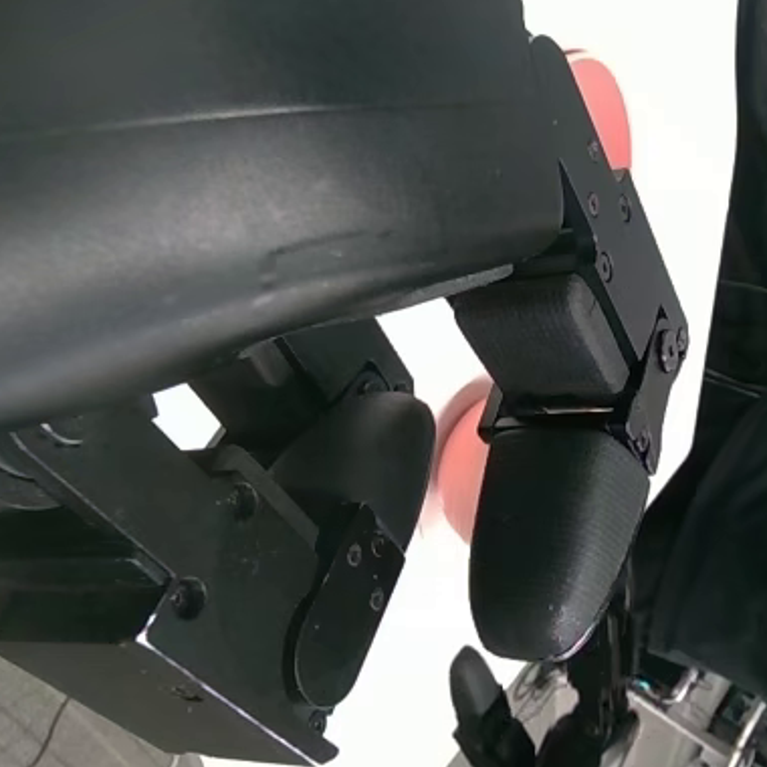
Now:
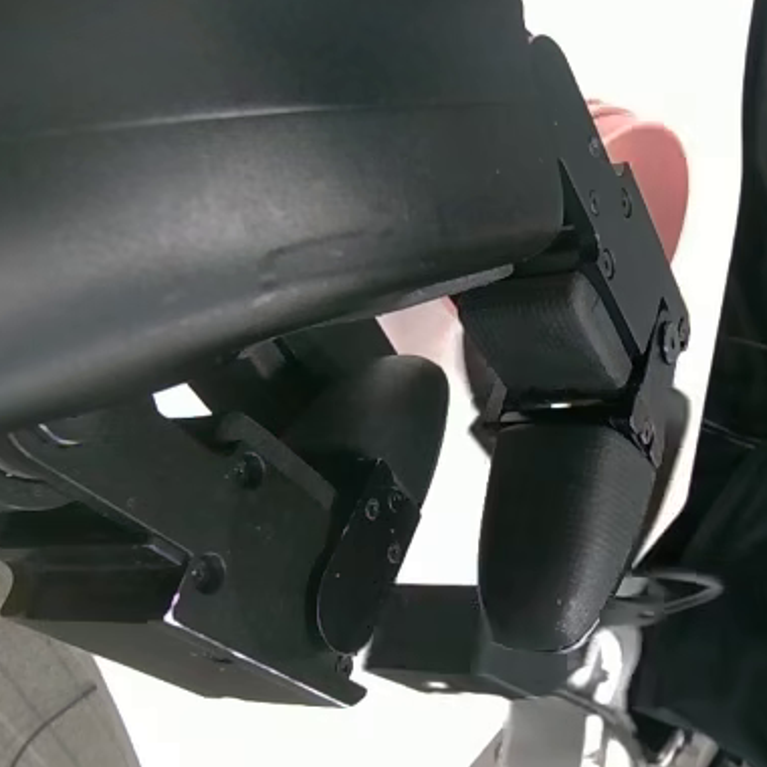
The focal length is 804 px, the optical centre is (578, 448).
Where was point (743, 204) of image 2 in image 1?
[741, 147]
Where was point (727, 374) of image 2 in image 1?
[729, 319]
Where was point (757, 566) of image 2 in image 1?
[762, 509]
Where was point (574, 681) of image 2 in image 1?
hidden
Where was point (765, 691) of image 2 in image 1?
out of view
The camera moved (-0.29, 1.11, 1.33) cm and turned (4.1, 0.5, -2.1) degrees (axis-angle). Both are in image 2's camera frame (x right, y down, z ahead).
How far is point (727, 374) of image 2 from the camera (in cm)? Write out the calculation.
In image 1: (729, 319)
Lens distortion: small
Without the rotation = (729, 319) rotated by (-4.1, -0.5, 2.1) degrees = (724, 383)
Shift in y = 383 - 374 = 9 px, too small to triangulate
Estimated depth ≈ 113.4 cm
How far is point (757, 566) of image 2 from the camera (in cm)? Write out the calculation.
In image 1: (762, 509)
Lens distortion: small
Without the rotation = (762, 509) rotated by (-4.1, -0.5, 2.1) degrees = (753, 574)
Shift in y = 574 - 566 = 8 px, too small to triangulate
Estimated depth ≈ 95.8 cm
